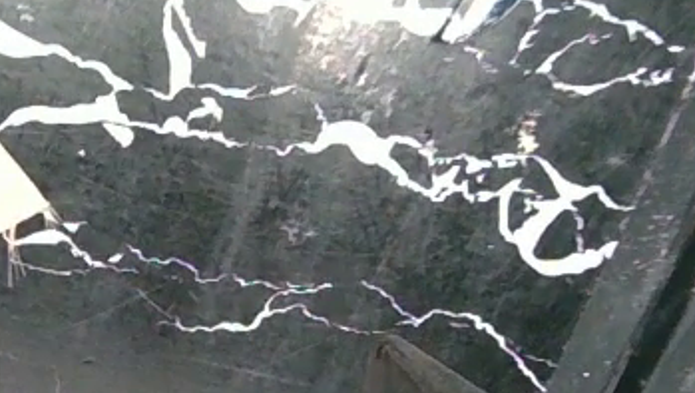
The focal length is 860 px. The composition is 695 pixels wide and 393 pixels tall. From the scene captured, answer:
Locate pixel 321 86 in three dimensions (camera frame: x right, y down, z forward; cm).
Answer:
(-0.7, -2.7, 21.7)

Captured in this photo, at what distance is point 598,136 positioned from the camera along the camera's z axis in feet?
0.786

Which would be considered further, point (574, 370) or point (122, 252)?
point (574, 370)

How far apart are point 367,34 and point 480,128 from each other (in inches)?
1.54

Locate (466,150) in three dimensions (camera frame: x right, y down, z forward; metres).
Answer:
(0.029, -0.011, 0.231)

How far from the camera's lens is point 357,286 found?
0.233 m

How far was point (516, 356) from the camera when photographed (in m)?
0.251

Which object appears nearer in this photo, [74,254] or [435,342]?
[74,254]

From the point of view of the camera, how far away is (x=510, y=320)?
0.247 m

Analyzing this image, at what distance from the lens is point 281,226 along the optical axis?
0.223 metres

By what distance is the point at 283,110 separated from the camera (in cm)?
21.6

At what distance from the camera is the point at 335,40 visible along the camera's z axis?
0.705ft

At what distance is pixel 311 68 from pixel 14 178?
0.255 feet

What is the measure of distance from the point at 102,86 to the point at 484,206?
0.104 metres

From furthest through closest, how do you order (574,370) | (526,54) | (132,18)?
1. (574,370)
2. (526,54)
3. (132,18)

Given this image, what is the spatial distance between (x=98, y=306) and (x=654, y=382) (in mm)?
164

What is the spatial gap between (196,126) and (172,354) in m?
0.061

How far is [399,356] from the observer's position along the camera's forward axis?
0.439 ft

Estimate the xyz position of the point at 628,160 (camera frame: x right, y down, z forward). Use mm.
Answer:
(72, -9, 244)

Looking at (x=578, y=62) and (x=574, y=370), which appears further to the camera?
(x=574, y=370)

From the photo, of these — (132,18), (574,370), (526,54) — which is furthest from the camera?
(574,370)

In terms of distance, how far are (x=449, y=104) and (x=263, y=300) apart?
0.069m

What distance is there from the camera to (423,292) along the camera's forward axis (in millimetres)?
238
